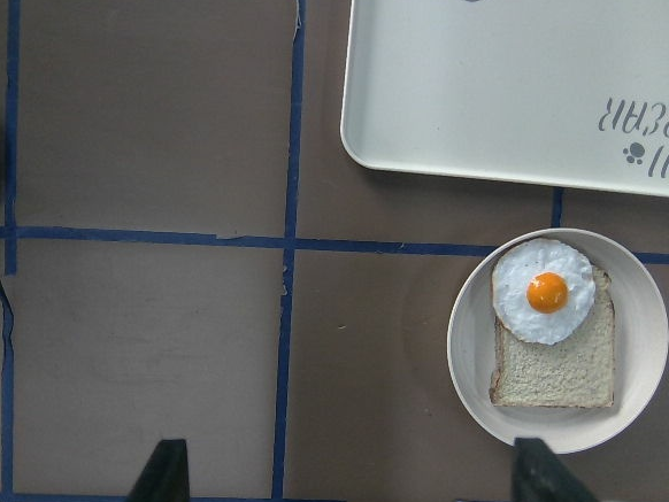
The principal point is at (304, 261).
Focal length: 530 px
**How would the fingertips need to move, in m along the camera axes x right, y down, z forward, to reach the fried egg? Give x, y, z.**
(0.190, -0.044, 0.292)

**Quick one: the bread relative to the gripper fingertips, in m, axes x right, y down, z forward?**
(0.220, 0.041, 0.309)

